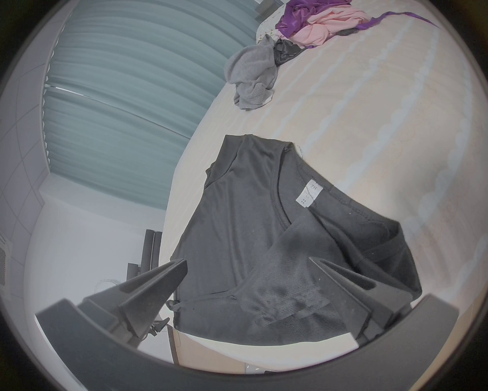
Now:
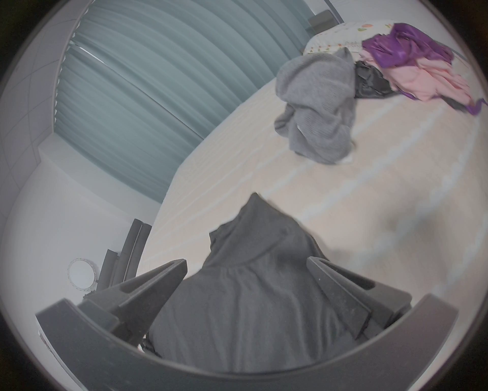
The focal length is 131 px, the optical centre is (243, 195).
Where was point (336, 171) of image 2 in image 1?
[264, 107]
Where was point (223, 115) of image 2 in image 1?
[202, 112]
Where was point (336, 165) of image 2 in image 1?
[264, 105]
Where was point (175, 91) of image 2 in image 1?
[155, 103]
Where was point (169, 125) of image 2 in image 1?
[157, 134]
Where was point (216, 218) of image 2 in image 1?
hidden
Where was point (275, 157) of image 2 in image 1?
[237, 118]
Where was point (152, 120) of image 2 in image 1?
[141, 133]
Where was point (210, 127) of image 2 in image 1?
[193, 126]
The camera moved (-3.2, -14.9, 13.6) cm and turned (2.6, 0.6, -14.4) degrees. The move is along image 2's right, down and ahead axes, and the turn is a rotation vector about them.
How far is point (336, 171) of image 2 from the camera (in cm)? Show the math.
Same point in image 1: (264, 107)
Lens distortion: too large to triangulate
Estimated depth ≈ 15.8 cm
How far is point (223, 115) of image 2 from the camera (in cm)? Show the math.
Same point in image 1: (202, 112)
Lens distortion: too large to triangulate
Estimated depth ≈ 120.5 cm
